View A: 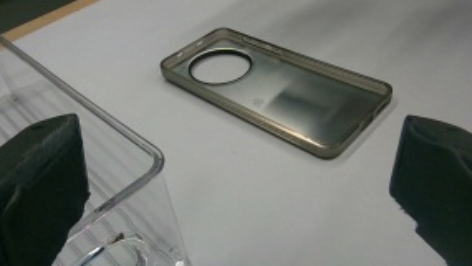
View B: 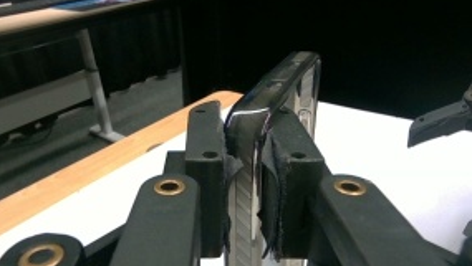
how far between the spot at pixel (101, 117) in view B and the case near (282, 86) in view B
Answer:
around 186.7 centimetres
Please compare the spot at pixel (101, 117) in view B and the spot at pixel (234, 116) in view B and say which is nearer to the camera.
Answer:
the spot at pixel (234, 116) in view B
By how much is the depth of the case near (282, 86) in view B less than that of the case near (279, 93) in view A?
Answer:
16.7 centimetres
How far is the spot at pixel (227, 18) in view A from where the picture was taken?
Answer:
around 38.3 centimetres
